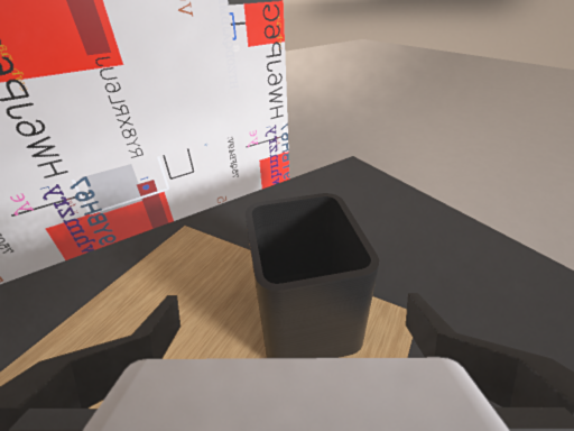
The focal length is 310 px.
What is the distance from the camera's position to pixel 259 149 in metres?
0.66

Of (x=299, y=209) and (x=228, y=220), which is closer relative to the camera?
(x=299, y=209)

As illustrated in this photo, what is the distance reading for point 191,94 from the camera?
0.53 metres

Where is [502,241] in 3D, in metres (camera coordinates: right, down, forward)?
(0.230, 0.028, 0.333)

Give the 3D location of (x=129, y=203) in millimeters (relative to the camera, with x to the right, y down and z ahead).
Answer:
(-282, -21, 560)

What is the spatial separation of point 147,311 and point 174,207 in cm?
36.3

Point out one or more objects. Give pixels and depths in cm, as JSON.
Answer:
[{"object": "bin", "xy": [305, 253], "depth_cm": 28.8}]

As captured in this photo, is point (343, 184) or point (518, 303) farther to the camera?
point (343, 184)

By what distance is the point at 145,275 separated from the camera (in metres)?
0.31

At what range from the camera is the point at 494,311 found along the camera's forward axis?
26.5 cm

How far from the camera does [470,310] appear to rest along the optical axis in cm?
26.7

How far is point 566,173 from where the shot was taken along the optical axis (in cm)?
166.5

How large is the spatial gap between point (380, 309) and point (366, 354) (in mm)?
45

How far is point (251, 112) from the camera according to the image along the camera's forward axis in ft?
1.98

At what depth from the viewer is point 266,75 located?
1.915 ft

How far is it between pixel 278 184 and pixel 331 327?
264mm

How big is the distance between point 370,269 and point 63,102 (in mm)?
480

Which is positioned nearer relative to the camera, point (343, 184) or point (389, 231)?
point (389, 231)
